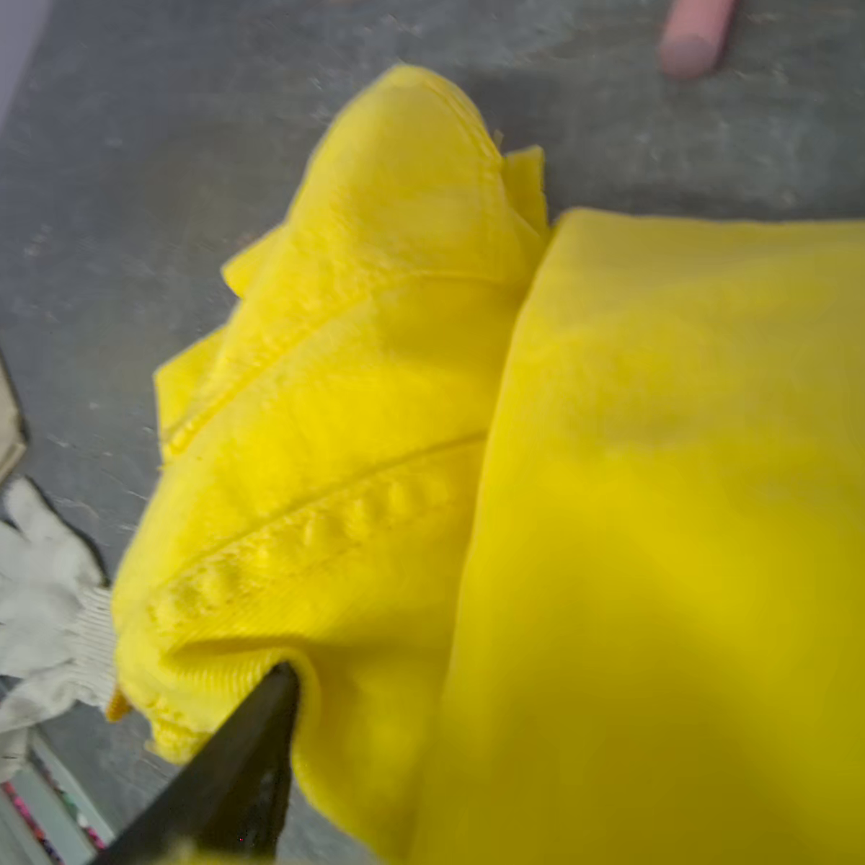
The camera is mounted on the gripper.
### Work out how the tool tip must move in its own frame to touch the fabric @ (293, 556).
left by 3.4 centimetres, up by 1.5 centimetres, forward by 2.2 centimetres

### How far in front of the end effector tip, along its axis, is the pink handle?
approximately 20.3 centimetres

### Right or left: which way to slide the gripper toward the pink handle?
right

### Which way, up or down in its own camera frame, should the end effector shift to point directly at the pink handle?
up

